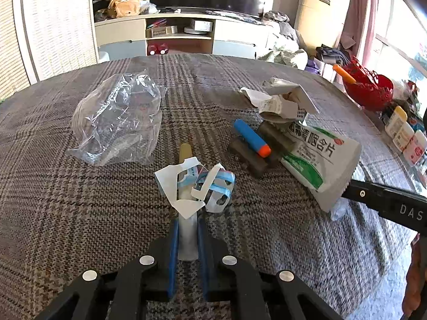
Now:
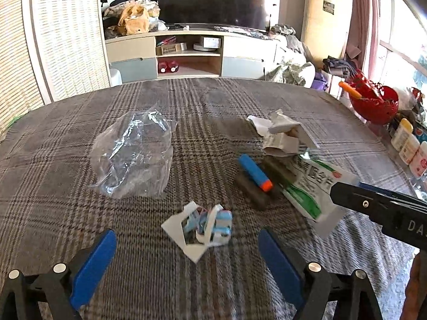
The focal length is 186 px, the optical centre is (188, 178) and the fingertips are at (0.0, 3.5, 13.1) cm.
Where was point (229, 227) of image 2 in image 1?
[229, 189]
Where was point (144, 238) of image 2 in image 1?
[129, 207]
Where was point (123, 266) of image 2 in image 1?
[106, 240]
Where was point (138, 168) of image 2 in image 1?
[123, 134]
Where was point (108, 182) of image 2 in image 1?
[91, 148]
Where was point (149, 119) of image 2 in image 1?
[137, 84]
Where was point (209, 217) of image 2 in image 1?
[208, 175]
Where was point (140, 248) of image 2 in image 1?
[125, 219]
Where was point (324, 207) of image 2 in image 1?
[326, 177]
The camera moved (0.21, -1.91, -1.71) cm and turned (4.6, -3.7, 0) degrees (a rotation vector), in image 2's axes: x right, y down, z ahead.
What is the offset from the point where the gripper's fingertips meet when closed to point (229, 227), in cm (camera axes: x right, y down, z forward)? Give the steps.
In image 1: (229, 189)
Lens distortion: too large to triangulate
Depth ≈ 13.5 cm
Right of the camera ≈ 3.1 cm
Down from the camera ≈ 3.7 cm
Offset = (right, down, depth) - fingertips = (3.1, 3.7, 13.5) - (0.0, 3.5, 13.1) = (3.1, 0.2, 0.4) cm
If I closed now, would that point be between the fingertips? maybe
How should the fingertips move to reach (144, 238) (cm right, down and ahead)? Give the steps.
In image 1: (129, 207)
Lens distortion: too large to triangulate
Depth ≈ 15.3 cm
Right of the camera ≈ -3.8 cm
Down from the camera ≈ 5.2 cm
Offset = (right, down, depth) - fingertips = (-3.8, 5.2, 15.3) - (0.0, 3.5, 13.1) = (-3.8, 1.7, 2.2) cm
If I closed now, would that point be between the fingertips? no
